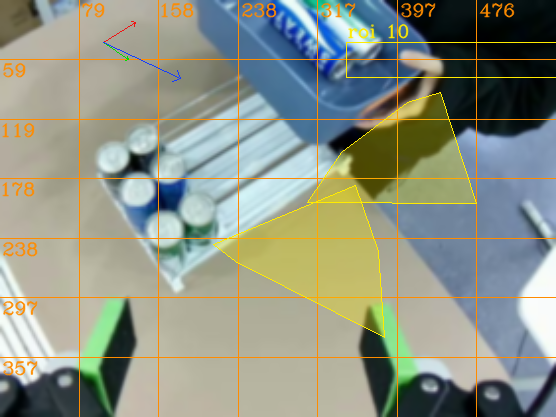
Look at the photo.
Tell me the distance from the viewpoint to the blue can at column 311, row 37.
518 millimetres.
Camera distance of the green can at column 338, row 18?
528 millimetres.
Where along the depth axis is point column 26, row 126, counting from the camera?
725 millimetres.
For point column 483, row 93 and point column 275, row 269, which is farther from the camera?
Point column 275, row 269.
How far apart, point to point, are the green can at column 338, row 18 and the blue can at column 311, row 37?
52 millimetres.
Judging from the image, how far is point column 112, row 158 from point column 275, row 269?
311 millimetres.
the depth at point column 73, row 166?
711 millimetres.
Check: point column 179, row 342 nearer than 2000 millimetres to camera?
Yep.
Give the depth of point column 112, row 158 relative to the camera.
591 millimetres.
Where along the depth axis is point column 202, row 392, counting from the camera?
610 millimetres.
